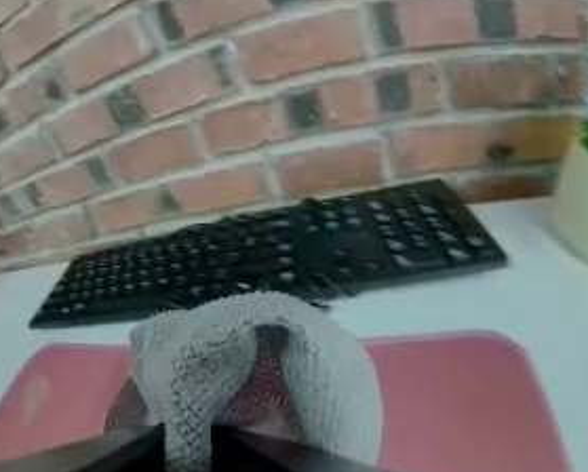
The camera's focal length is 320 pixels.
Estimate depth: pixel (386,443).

About 149 mm.

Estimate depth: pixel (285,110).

About 304 mm.

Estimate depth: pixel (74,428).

About 161 mm.

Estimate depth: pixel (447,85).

About 293 mm.

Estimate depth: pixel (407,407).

About 164 mm.

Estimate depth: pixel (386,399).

About 170 mm.

